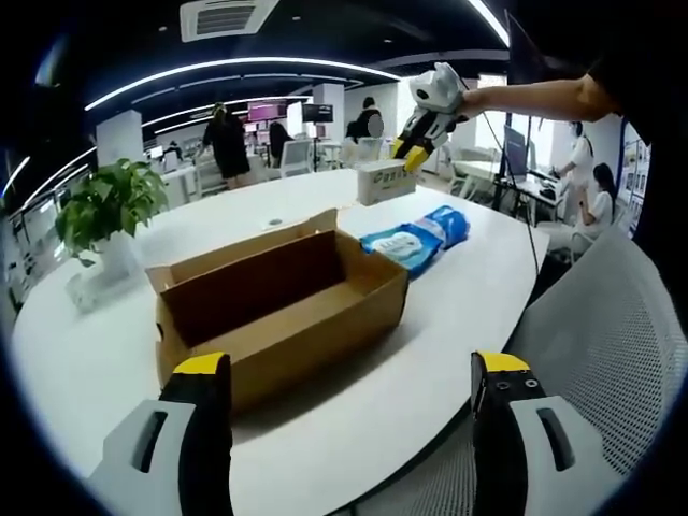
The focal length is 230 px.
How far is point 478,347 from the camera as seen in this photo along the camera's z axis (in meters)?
0.256

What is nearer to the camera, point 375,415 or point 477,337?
point 375,415

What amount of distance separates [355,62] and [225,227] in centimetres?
550.3

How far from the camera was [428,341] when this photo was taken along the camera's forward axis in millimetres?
276

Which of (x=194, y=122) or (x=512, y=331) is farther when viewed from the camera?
(x=194, y=122)

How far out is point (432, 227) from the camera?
48.4 cm

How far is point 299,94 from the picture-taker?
18.481 feet

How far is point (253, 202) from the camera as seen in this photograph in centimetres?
79.6

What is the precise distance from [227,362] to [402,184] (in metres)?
0.365

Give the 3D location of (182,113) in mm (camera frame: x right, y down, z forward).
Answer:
(-4641, -3880, 3931)

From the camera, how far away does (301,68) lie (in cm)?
402.4

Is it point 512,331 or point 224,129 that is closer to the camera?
point 512,331

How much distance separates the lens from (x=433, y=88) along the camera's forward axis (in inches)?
10.37

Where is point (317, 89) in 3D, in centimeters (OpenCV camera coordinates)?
(-103.6, -493.9, 539.4)

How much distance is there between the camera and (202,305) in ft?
0.832

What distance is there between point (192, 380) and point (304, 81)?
23.142 ft

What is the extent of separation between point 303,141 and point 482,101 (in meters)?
2.605

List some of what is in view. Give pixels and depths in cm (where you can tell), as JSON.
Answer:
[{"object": "brown shoe box", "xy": [282, 304], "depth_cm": 33.2}, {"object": "grey mesh chair", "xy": [618, 323]}, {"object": "white table", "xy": [452, 312], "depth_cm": 32.0}, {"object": "blue wipes pack", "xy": [415, 239], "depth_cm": 45.4}, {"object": "potted plant", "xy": [102, 220]}]
